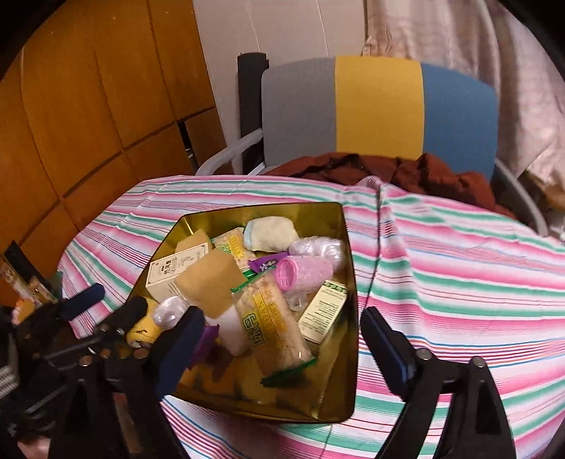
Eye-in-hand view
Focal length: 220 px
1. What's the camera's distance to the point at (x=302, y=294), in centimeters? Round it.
22 centimeters
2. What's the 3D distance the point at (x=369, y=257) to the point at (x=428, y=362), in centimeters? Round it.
24 centimeters
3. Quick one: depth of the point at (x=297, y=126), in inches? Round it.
35 inches
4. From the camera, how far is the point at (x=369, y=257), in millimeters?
291 millimeters
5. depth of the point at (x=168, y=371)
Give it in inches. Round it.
3 inches
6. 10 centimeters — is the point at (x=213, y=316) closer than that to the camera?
no
